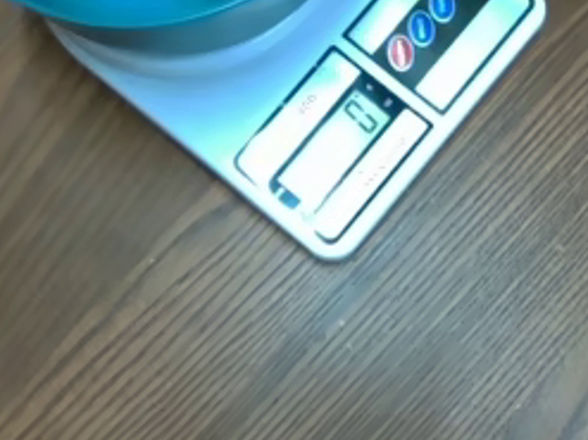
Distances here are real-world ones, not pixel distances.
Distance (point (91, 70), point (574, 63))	21.3cm.
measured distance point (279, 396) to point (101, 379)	7.8cm.
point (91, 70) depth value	34.1cm.
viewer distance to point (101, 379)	33.4cm.
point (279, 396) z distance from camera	32.4cm.
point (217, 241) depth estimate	34.2cm.
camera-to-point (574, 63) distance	34.1cm.
